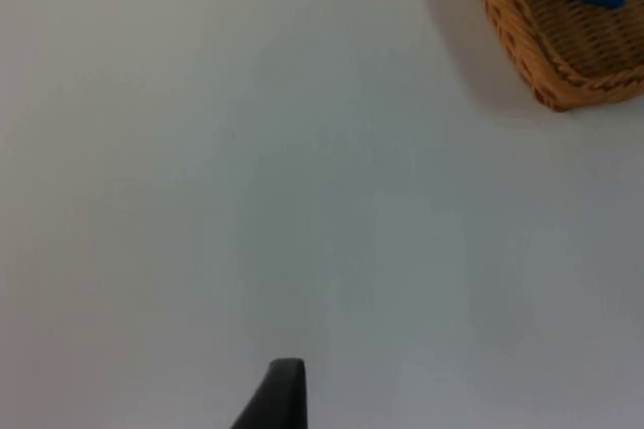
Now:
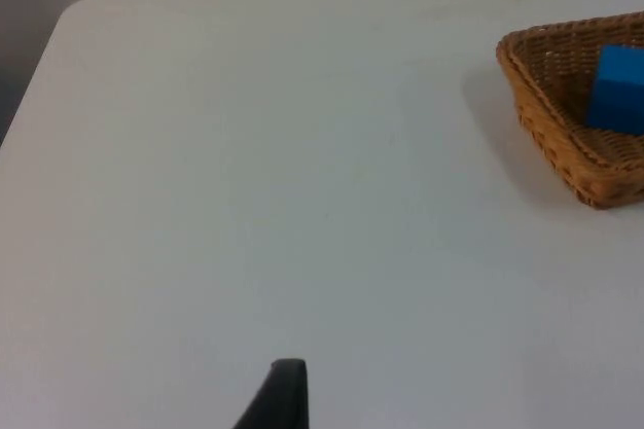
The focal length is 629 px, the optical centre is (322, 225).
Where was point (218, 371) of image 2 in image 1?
[118, 360]
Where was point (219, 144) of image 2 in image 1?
[81, 26]
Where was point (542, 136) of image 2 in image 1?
[498, 12]
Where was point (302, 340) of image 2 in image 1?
[216, 311]
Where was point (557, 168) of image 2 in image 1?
[513, 57]
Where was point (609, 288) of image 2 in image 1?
[563, 219]
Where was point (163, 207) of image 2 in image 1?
[17, 130]
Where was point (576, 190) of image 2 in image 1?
[534, 89]
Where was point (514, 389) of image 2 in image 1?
[455, 354]
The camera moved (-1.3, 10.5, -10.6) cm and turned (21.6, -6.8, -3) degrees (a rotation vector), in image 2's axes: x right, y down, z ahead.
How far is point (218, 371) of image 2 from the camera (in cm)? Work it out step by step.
In image 1: (118, 360)
Lens distortion: small
Without the rotation = (118, 360) rotated by (-21.6, 6.8, 3) degrees = (158, 623)
Disparity in y = 623 - 371 = 252 px
Pixels from centre = 623 - 225 = 398 px
Depth = (focal length · move down - pixels from centre · move ahead) / disparity = (629 · 10.5 - 398 · (-10.6)) / 252 = (6604.5 - (-4218.8)) / 252 = 10823.3 / 252 = 42.9 cm
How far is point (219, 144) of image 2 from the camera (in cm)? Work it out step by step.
In image 1: (81, 26)
Lens distortion: small
Without the rotation = (81, 26) rotated by (-21.6, 6.8, 3) degrees = (177, 263)
Disparity in y = 263 - 144 = 119 px
Pixels from centre = 263 - 225 = 38 px
Depth = (focal length · move down - pixels from centre · move ahead) / disparity = (629 · 10.5 - 38 · (-10.6)) / 119 = (6604.5 - (-402.8)) / 119 = 7007.3 / 119 = 58.9 cm
